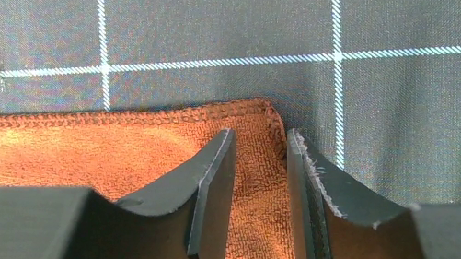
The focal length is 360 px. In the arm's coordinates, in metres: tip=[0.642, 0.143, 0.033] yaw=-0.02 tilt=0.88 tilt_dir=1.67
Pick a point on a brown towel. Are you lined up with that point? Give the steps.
Brown towel: at (114, 152)
Going straight down, the gripper lands at: (260, 139)
Offset right in the image: about -0.067 m
Offset up in the image: about -0.008 m
Image right, in the arm's axes = (cos(yaw), sin(yaw)) = (cos(-0.02), sin(-0.02)) = (1.000, -0.020)
Image up, in the arm's axes = (-sin(yaw), cos(yaw)) = (0.020, 1.000)
Move = offset right * image right + offset up * image up = -0.067 * (1.000, -0.020) + (-0.008) * (0.020, 1.000) = (-0.067, -0.007) m
Target = tip + move = (0.642, 0.143) + (-0.067, -0.007) = (0.575, 0.136) m
Length of the move = sqrt((-0.067)^2 + (-0.007)^2) = 0.067 m
Lined up (within 0.02 m)? 0.067 >= 0.02, so no
